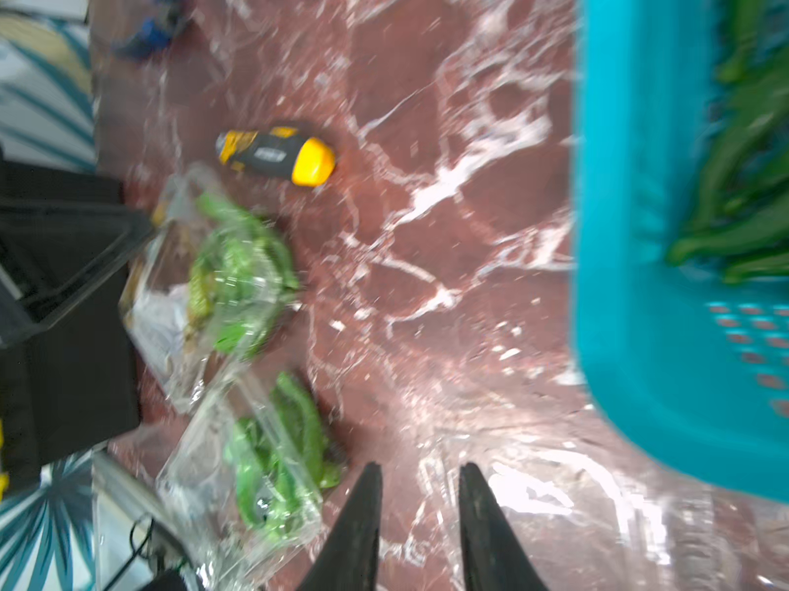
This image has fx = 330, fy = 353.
> If the pepper located at [746, 235] is tapped gently on its left side as the camera sees it, so it shifts a bit, are the yellow-and-black tool handle and the pepper located at [746, 235] further apart or closer together afterwards?
further apart
> An arrow drawn on the photo from the yellow-and-black tool handle to the pepper located at [746, 235] points which way horizontally, left or right?
right
